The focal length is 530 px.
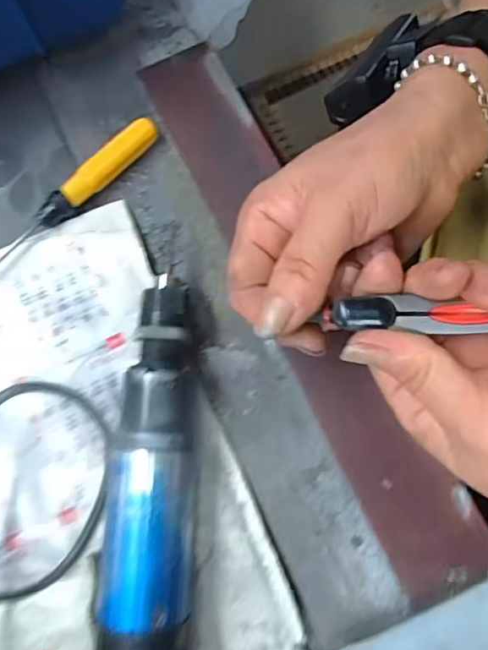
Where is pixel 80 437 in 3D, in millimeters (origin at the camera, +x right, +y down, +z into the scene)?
(-83, 57, 270)

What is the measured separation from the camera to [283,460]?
10.73 inches

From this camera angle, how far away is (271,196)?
0.22 m

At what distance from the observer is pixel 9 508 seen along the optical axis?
0.874 ft

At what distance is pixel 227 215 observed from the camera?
294 millimetres

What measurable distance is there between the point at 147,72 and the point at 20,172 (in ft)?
0.32

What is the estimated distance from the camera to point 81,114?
1.004 feet

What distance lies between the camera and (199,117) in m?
0.30

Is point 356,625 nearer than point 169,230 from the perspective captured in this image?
Yes

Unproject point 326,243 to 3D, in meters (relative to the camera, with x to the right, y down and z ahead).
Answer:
(0.031, -0.031, 0.200)

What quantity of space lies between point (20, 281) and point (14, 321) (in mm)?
22

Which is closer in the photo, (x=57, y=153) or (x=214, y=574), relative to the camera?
(x=214, y=574)

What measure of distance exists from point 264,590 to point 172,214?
19.9cm

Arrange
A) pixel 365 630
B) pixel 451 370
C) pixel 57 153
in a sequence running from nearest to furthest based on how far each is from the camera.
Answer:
pixel 451 370 < pixel 365 630 < pixel 57 153

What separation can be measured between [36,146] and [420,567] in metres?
0.31

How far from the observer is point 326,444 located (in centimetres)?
27.4

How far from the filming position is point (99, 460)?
0.27m

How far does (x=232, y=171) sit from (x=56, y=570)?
0.23 m

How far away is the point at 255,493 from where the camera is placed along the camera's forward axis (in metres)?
0.27

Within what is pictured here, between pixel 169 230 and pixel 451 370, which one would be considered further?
pixel 169 230

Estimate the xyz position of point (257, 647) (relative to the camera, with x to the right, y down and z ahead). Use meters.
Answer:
(0.006, 0.150, 0.257)

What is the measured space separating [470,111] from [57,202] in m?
0.21

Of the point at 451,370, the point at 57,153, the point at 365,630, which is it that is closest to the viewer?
the point at 451,370
